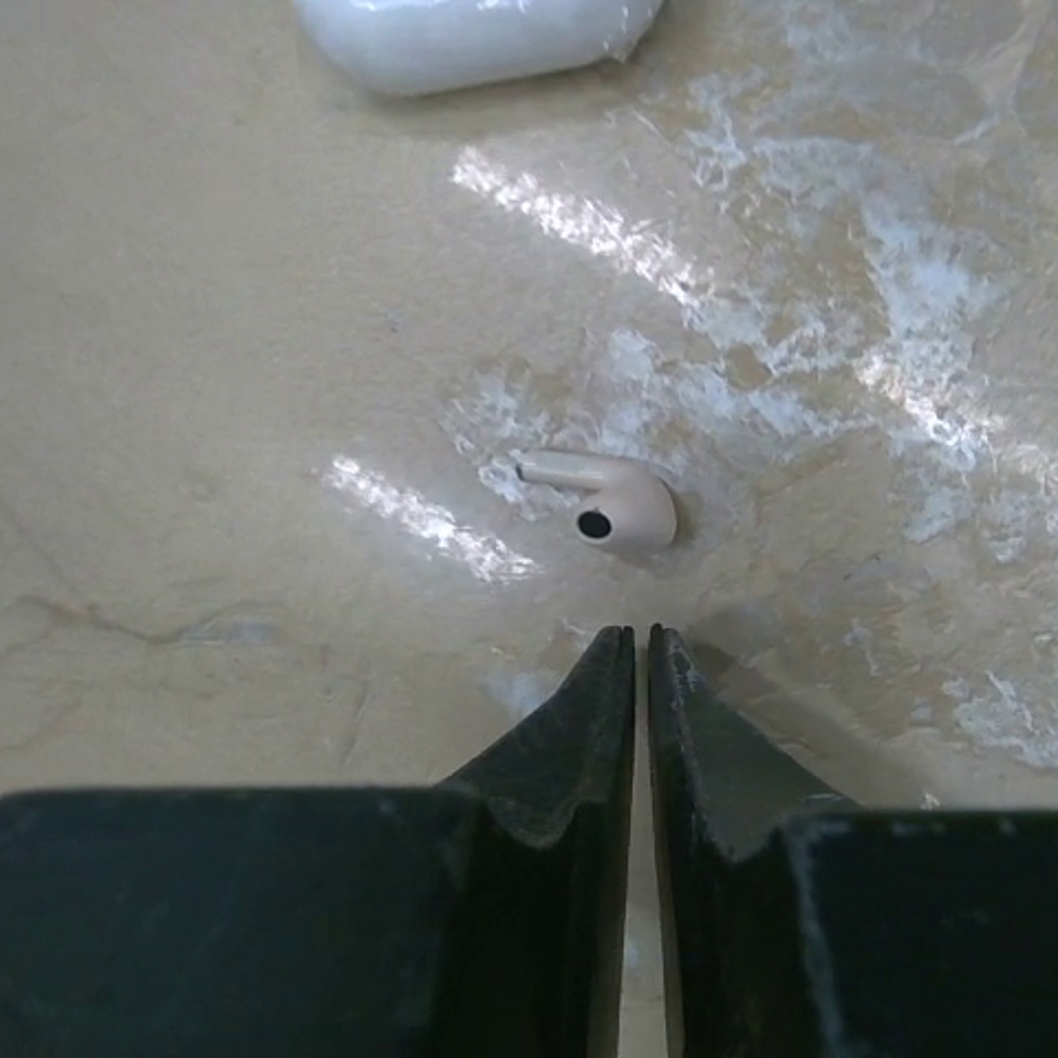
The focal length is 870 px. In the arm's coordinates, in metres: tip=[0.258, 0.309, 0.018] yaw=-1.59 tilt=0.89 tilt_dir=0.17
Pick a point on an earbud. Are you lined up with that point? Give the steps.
Earbud: at (631, 512)
Spot straight below the gripper: (649, 640)
Gap right in the image ~ 0.001 m
Gap up in the image ~ 0.023 m
Image right, in the arm's axes = (cos(yaw), sin(yaw)) = (cos(-1.59), sin(-1.59)) = (-0.019, -1.000)
Image up, in the arm's axes = (-sin(yaw), cos(yaw)) = (1.000, -0.019)
Move = gap right * image right + gap up * image up = 0.001 * (-0.019, -1.000) + 0.023 * (1.000, -0.019) = (0.023, -0.001) m
Goal = tip + move = (0.258, 0.309) + (0.023, -0.001) = (0.281, 0.308) m
Distance to move = sqrt(0.023**2 + (-0.001)**2) = 0.023 m
Lined up (within 0.02 m)? 0.023 >= 0.02, so no
